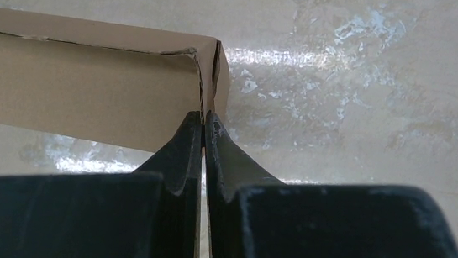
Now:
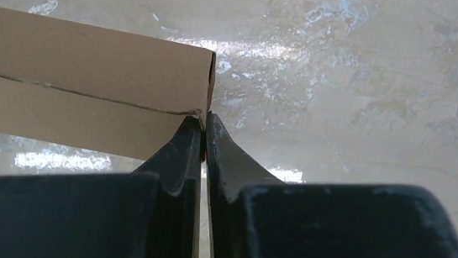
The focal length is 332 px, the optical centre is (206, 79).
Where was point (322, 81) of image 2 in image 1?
[354, 101]
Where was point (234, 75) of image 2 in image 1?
[260, 94]
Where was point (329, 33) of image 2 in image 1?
[361, 50]
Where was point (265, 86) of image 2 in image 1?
[292, 106]
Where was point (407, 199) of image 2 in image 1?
on the gripper
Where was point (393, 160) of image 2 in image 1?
[437, 187]
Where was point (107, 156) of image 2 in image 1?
hidden
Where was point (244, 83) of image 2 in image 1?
[270, 103]
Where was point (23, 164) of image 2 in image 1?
hidden
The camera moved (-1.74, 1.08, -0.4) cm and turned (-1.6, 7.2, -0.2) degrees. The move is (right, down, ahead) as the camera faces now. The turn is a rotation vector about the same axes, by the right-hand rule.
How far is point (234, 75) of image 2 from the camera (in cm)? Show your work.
In image 1: (260, 94)
Lens distortion: small
With the camera's turn undone = (260, 94) rotated by (1.6, -7.2, 0.2) degrees = (218, 85)
Shift in x = 218 - 234 = -16 px
Pixels from centre = 218 - 206 = 12 px
Depth = (focal length * move right - pixels from centre * move ahead) / shift = (332 * (-1.74) - 12 * (-0.4)) / (-16) = (-577.68 - (-4.8)) / (-16) = -572.88 / (-16) = 35.8 cm
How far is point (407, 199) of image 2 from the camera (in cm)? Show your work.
In image 1: it moves with the camera, so can't triangulate
Estimated depth: about 3.2 cm
